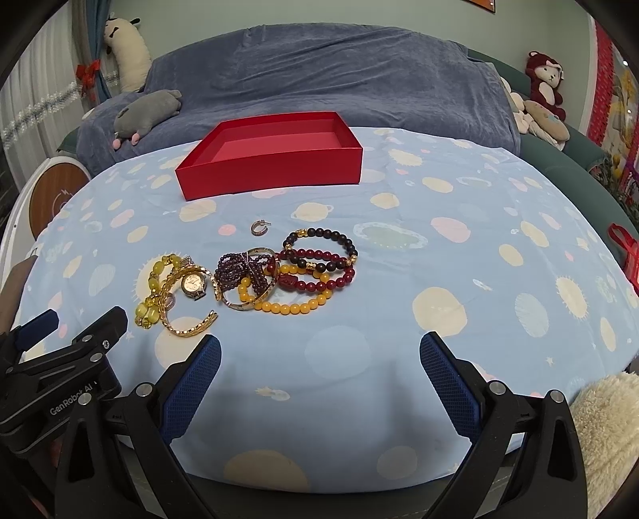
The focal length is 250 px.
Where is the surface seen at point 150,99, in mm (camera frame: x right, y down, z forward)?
(-872, -868, 813)

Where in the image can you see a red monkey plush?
[545,82]

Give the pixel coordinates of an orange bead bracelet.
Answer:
(286,308)

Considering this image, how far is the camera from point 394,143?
417 mm

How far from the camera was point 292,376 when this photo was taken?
14.6 cm

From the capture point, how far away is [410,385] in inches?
5.43

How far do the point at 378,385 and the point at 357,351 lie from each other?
0.088ft

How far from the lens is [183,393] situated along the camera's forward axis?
2.80 inches

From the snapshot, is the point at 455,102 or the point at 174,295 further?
the point at 455,102

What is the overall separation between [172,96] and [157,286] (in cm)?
139.3

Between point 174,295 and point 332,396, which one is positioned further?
point 174,295

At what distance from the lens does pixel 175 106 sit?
0.968 metres

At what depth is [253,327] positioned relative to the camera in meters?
0.170

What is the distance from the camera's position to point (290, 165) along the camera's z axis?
0.277 metres

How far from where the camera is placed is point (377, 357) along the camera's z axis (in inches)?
6.03

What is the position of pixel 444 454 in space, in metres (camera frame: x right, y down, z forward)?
(0.074, 0.111, 0.103)

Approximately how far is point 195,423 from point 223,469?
35 mm

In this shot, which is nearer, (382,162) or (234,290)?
(234,290)

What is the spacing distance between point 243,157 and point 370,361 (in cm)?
25.3
